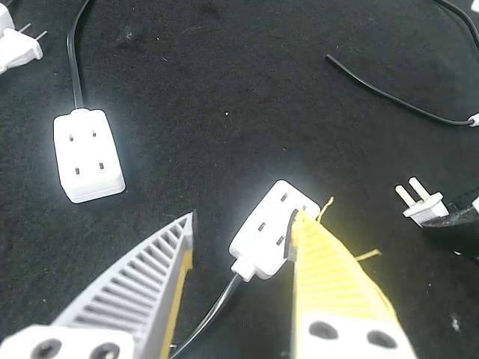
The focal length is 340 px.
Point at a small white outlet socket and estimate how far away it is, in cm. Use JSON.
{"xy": [266, 232], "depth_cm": 17.2}
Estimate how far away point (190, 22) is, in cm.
29.0
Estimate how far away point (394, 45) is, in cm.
31.7
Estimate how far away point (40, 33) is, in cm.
25.4
